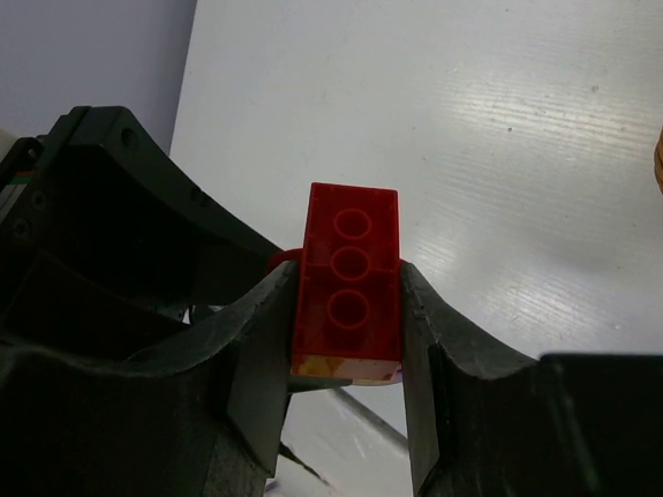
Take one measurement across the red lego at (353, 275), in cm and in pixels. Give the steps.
True size ~ 6.4 cm
Edge pixels: (344, 377), (362, 188)
Size in the image = sqrt((362 - 344)**2 + (377 - 188)**2) = 190 px
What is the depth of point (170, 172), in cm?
16.0
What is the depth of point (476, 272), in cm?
36.2
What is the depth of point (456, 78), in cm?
37.3
